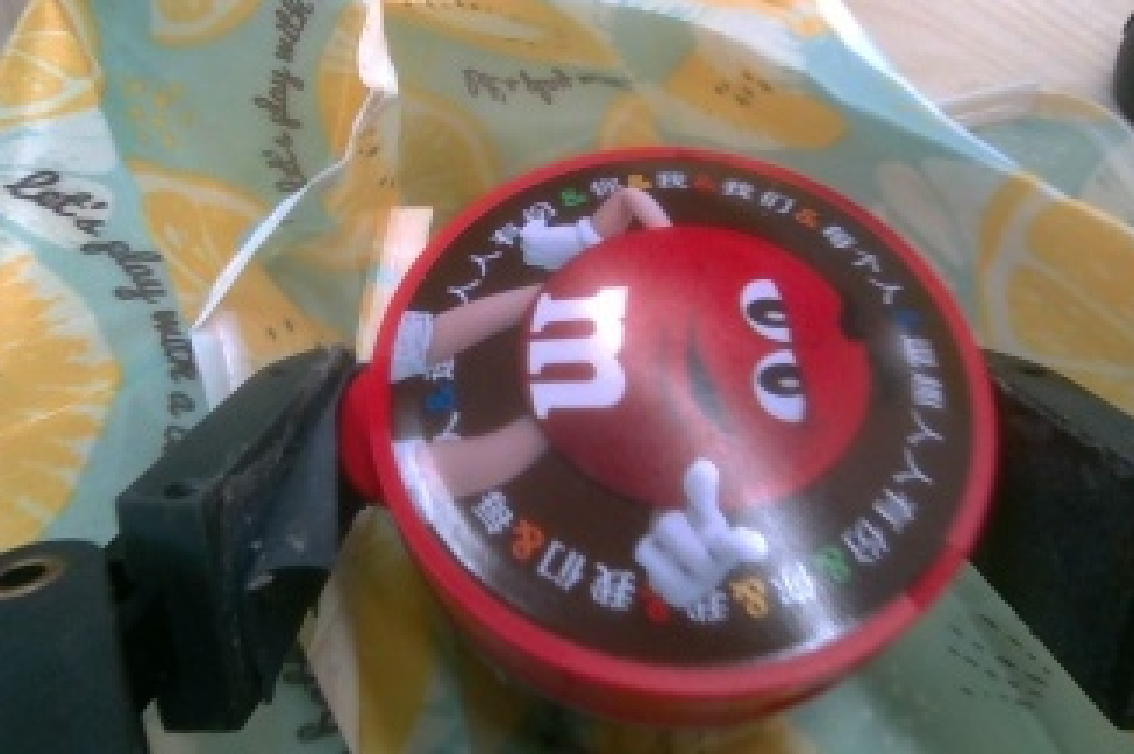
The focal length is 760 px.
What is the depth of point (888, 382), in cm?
6.6
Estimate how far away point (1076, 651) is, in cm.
6.8
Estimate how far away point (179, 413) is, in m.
0.078
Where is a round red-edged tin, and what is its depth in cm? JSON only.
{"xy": [730, 340], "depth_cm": 6.7}
